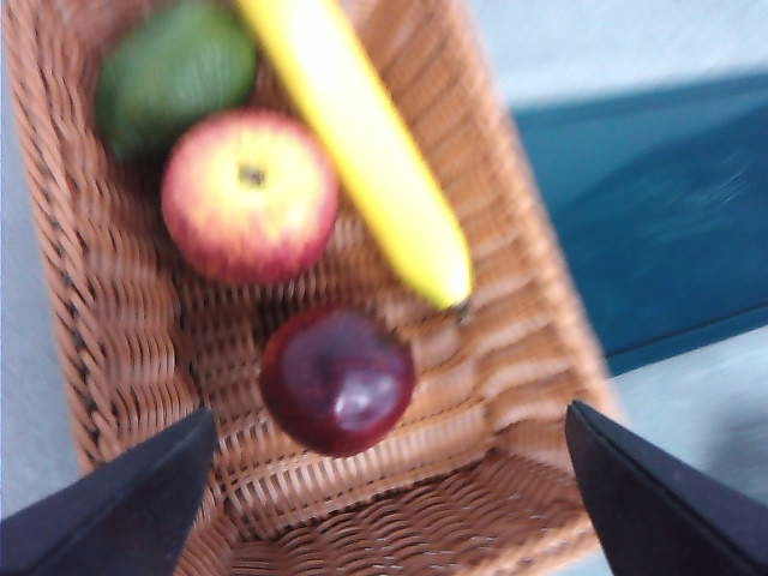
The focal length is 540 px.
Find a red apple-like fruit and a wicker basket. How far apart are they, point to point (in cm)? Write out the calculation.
Red apple-like fruit: at (249, 180), depth ≈ 19.9 cm
Wicker basket: at (465, 491), depth ≈ 24.3 cm
Gap across the image ≈ 15.5 cm
Depth gap = 24.3 - 19.9 = 4.4 cm
Distance = √(gap across the image² + depth gap²) = √(15.5² + 4.4²) = 16.1 cm
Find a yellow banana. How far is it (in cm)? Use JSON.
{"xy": [310, 42], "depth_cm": 22.9}
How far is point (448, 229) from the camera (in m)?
0.240
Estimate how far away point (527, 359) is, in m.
0.245
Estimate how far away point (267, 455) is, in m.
0.243
